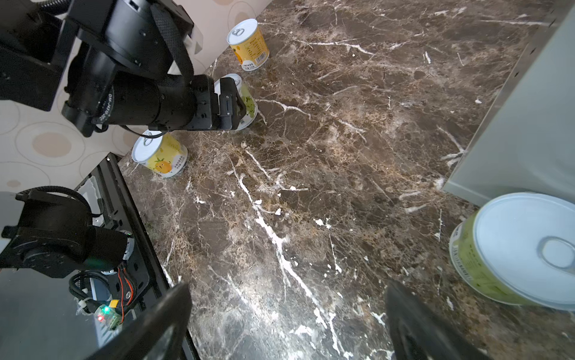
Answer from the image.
| the spot at pixel x=159, y=46 camera depth | 7 inches |
| straight-line distance the spot at pixel x=146, y=225 to the spot at pixel x=219, y=155 | 7 inches |
| sensor-to-spot at pixel x=399, y=247 distance | 9 inches |
| farther from lens, the spot at pixel x=518, y=344 or the spot at pixel x=219, y=155 | the spot at pixel x=219, y=155 |
